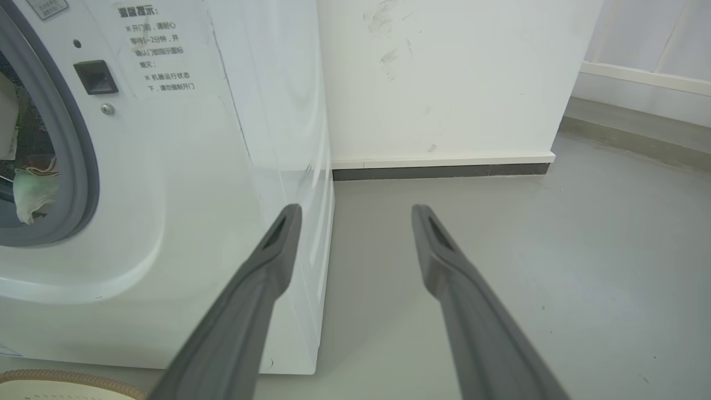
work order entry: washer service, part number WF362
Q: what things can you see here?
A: a white front-loading machine, two grey gripper fingers, a white wall with a dark base strip, a grey floor and part of a rounded object with a tan rim.
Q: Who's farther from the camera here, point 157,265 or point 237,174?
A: Point 157,265
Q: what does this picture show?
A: it shows a robot gripper's two grey fingers pointing at a grey floor beside a white front-loading washing machine.
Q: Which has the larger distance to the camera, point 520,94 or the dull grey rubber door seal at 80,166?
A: Point 520,94
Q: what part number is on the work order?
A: the part number is WF362.
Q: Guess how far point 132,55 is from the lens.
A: 15.8 centimetres
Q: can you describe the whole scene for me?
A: a white front-loading machine stands on the left with its door opening partly in view and some items inside. next to it is a scuffed white wall or panel above a plain grey floor. two grey gripper fingers reach in from the bottom of the view.
